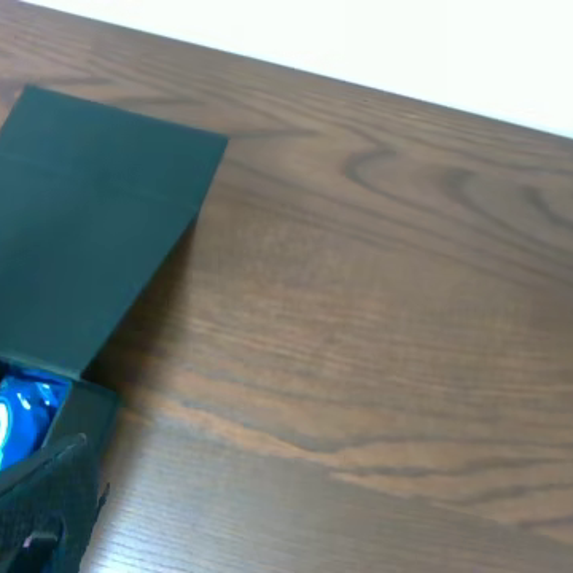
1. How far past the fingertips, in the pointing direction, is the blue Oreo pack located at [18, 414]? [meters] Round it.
0.18 m
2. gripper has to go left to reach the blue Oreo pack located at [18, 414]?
yes
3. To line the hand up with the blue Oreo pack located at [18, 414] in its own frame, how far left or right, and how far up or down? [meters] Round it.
left by 0.20 m and down by 0.13 m
